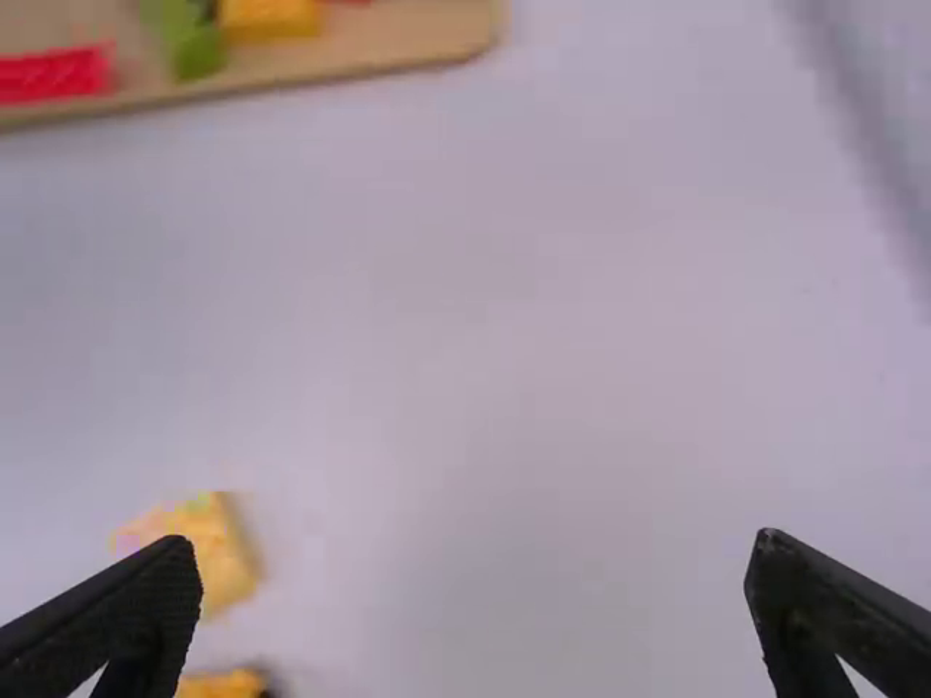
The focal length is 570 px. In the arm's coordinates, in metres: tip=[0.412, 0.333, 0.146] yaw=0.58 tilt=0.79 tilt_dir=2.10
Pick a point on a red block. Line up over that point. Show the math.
Red block: pixel (63, 73)
Going straight down, the gripper lands at: (453, 557)
Offset right in the image ~ -0.224 m
Offset up in the image ~ 0.263 m
Image right, in the arm's axes = (cos(yaw), sin(yaw)) = (cos(0.58), sin(0.58)) = (0.836, 0.548)
Image up, in the arm's axes = (-sin(yaw), cos(yaw)) = (-0.548, 0.836)
Move = offset right * image right + offset up * image up = -0.224 * (0.836, 0.548) + 0.263 * (-0.548, 0.836) = (-0.331, 0.097) m
New position = tip + move = (0.412, 0.333) + (-0.331, 0.097) = (0.081, 0.430) m
Length of the move = sqrt((-0.331)**2 + 0.097**2) = 0.345 m
Lined up already (within 0.02 m)? 0.345 >= 0.02, so no
